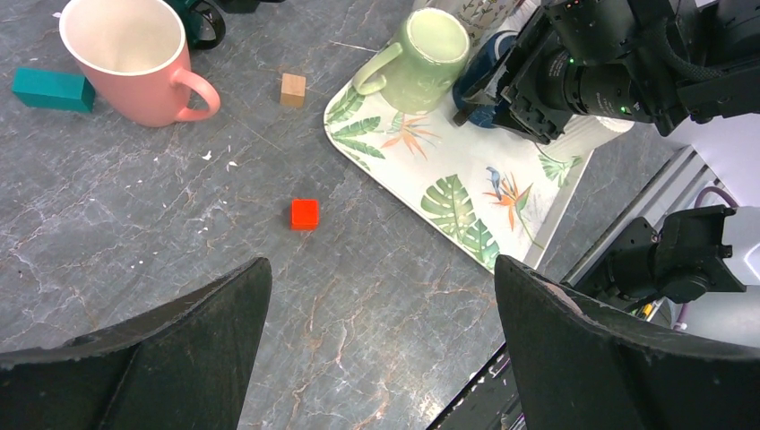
> Which side of the pink mug near (122, 35), right or left from the camera's view, can a gripper come in from sideways with no risk of bumping the blue mug near (476, 73)?
left
> If the camera turned away from the pink mug near (122, 35) by mistake, from which edge of the view would the pink mug near (122, 35) leave, left or right?
left
